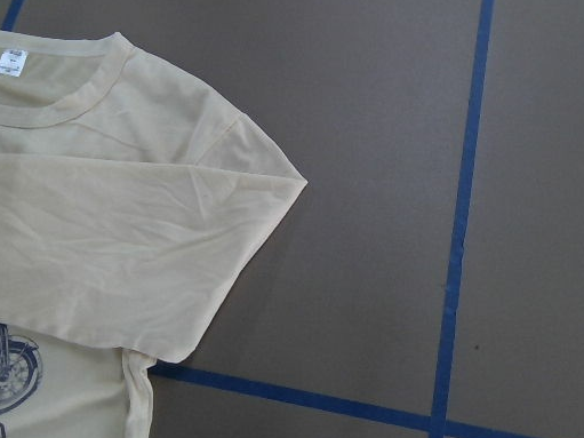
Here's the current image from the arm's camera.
viewer distance to the spot at pixel (x=418, y=34) = 44cm
camera range to the spot at pixel (x=96, y=229) = 40cm
dist the spot at pixel (x=422, y=376) to the spot at pixel (x=418, y=34) = 28cm
the spot at pixel (x=573, y=182) ↔ the spot at pixel (x=96, y=229) distance = 36cm
the spot at pixel (x=167, y=38) depth = 45cm
